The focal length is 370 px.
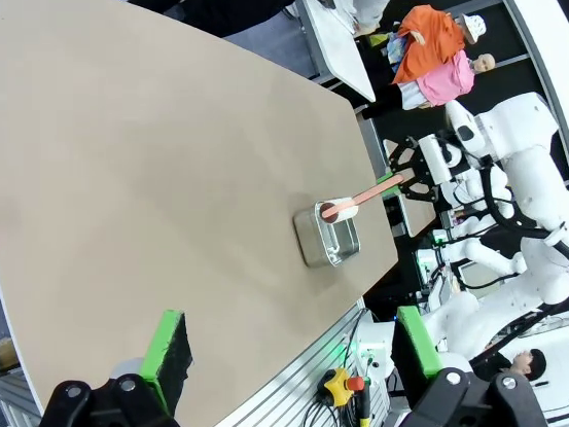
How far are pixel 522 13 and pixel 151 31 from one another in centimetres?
435.7

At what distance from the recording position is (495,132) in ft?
1.796

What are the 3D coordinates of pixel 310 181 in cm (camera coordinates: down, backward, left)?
(-7.0, -81.4, -5.6)

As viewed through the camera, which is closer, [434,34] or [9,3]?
[9,3]

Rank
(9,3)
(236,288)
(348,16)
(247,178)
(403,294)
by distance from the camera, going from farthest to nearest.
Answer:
1. (403,294)
2. (348,16)
3. (247,178)
4. (236,288)
5. (9,3)

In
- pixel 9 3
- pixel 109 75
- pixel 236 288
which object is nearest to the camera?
pixel 9 3

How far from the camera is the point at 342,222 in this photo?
2.609ft

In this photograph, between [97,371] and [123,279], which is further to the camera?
[123,279]

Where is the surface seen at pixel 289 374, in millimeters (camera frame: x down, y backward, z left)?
(368, -806, -12)

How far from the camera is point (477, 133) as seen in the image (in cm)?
55.1

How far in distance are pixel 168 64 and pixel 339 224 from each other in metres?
0.471

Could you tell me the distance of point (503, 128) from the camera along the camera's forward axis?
1.777 feet

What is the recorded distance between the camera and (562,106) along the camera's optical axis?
317.1 cm

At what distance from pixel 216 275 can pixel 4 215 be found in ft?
0.939

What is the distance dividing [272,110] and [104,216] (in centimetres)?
47.7

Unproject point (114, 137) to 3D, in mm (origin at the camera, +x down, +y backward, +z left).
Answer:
(-90, -404, 200)

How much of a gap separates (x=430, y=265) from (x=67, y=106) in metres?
2.123

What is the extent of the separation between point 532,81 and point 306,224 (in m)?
4.202

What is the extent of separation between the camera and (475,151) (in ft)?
1.827

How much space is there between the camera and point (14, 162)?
288 mm

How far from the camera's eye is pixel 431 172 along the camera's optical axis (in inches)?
22.31

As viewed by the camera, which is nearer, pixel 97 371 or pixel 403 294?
pixel 97 371

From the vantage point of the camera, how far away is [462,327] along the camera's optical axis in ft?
3.014
